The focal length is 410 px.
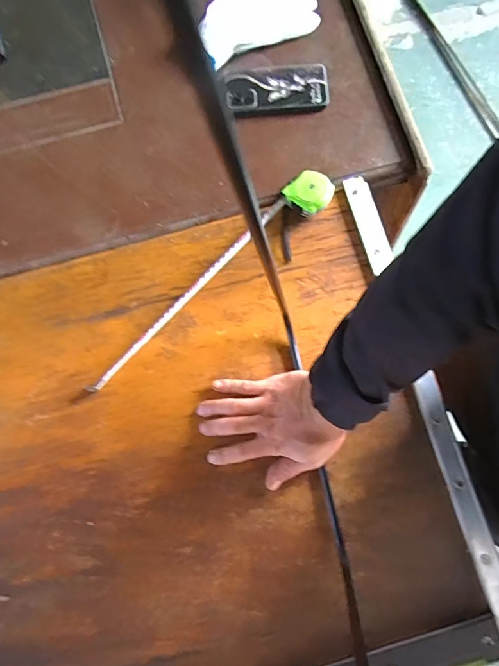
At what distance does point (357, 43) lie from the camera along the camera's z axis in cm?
66.4

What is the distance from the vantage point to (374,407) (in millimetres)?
454

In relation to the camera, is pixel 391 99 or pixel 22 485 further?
pixel 391 99

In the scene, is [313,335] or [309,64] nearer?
[313,335]

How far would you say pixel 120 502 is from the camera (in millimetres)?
546

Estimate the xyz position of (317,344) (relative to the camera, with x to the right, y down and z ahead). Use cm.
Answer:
(9.4, 1.6, 57.6)

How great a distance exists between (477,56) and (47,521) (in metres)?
1.927

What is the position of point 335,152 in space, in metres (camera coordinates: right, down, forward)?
(0.131, -0.274, 0.629)

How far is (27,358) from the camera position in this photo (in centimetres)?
58.1

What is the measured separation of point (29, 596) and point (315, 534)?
14.55 inches

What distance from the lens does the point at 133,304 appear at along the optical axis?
1.941 feet

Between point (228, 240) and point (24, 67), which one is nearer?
point (228, 240)

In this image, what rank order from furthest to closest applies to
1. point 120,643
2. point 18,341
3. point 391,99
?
point 391,99 → point 18,341 → point 120,643

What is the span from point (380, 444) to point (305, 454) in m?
0.111

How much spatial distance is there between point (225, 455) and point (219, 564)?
139 mm

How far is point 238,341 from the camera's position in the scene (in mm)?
582

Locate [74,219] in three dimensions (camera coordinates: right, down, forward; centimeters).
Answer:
(-25.7, -16.7, 60.8)

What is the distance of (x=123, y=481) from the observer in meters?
0.551

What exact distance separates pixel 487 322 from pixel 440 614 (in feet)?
1.415

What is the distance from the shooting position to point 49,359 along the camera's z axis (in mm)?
581

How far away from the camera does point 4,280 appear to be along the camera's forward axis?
1.965 feet

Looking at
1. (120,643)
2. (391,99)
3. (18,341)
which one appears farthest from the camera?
(391,99)

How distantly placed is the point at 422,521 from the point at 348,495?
0.101 meters
